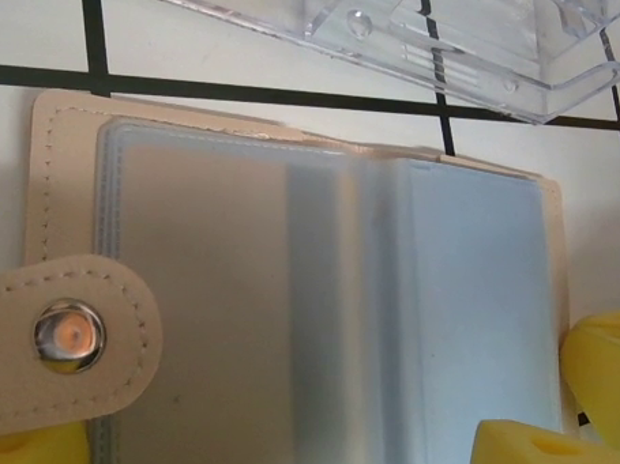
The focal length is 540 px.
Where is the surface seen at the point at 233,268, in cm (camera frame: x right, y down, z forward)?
(-1.7, 0.8, 11.6)

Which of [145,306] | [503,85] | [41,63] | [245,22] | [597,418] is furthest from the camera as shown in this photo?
[503,85]

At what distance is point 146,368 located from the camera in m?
0.07

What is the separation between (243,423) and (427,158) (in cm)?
9.0

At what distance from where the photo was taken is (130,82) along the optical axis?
11.1 cm

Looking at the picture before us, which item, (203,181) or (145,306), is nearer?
(145,306)

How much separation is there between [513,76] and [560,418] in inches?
4.34

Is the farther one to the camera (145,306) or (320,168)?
(320,168)

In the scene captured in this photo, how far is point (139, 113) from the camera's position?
111 mm

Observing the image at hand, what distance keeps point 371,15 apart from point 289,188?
60mm

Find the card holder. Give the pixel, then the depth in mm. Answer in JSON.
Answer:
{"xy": [247, 366], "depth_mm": 110}

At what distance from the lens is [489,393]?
0.15 metres

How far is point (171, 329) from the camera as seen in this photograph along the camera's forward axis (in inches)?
4.15

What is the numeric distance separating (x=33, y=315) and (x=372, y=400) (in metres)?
0.08

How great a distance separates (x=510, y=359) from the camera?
6.15 inches

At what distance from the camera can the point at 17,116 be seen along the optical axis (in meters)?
0.10

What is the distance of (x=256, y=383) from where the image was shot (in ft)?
0.36

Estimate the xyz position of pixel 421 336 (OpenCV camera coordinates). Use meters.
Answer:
(0.028, 0.027, 0.139)
